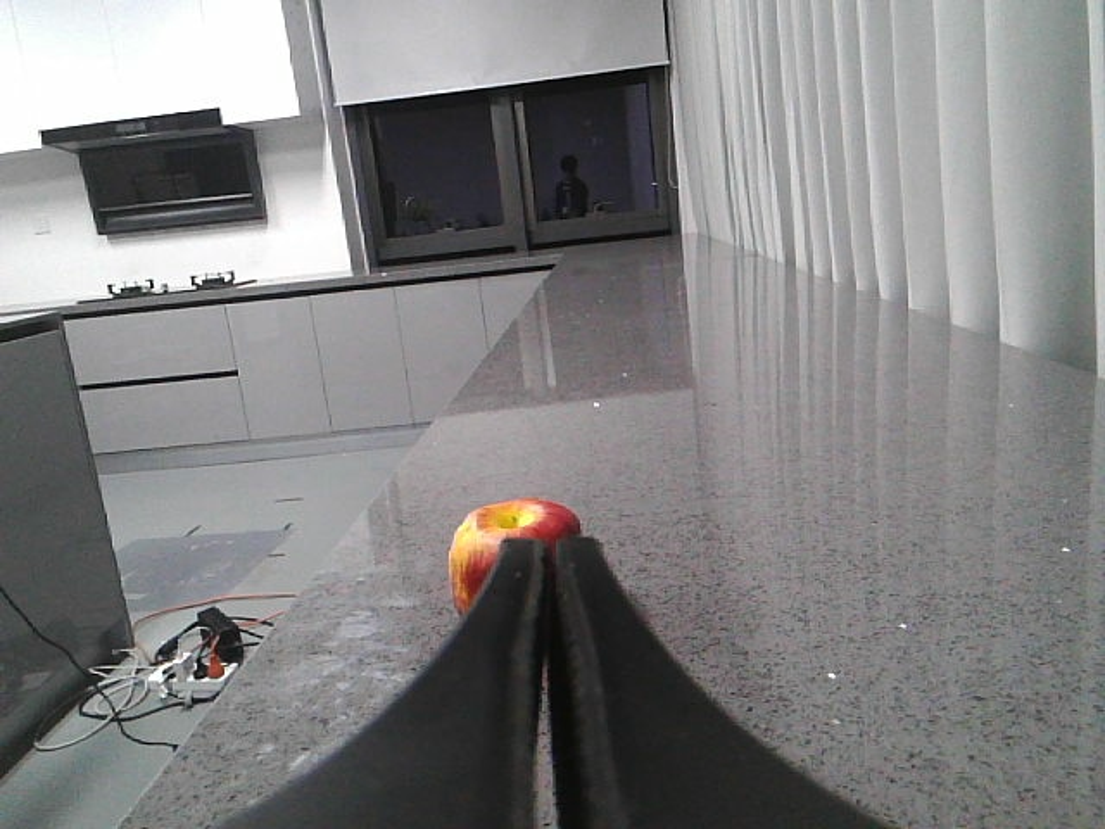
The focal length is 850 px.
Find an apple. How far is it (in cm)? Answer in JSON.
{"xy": [539, 518], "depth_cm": 42.7}
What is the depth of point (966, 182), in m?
1.08
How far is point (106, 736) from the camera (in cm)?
196.3
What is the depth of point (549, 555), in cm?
11.6
